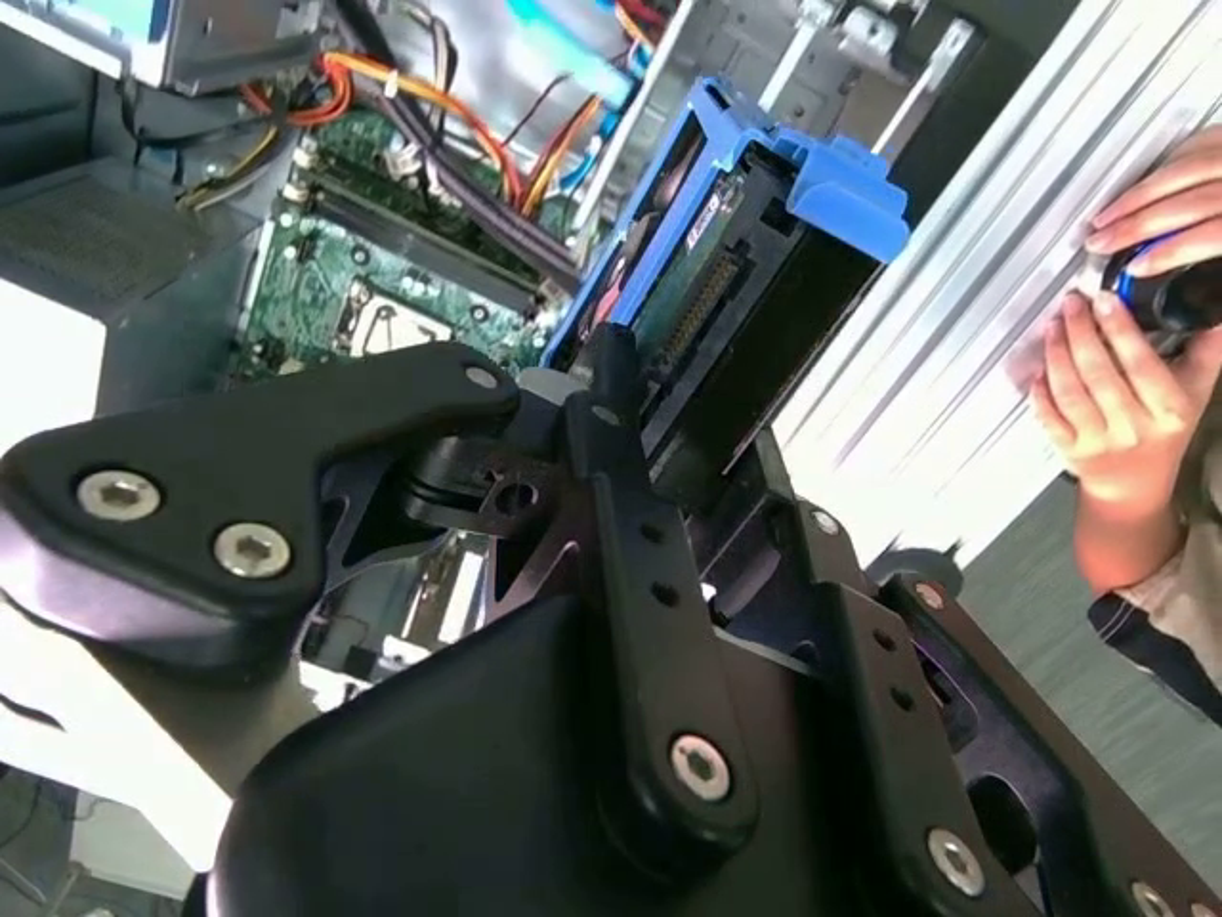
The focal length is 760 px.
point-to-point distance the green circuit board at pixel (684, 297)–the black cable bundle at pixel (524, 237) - 23 cm
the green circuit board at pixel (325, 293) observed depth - 45 cm
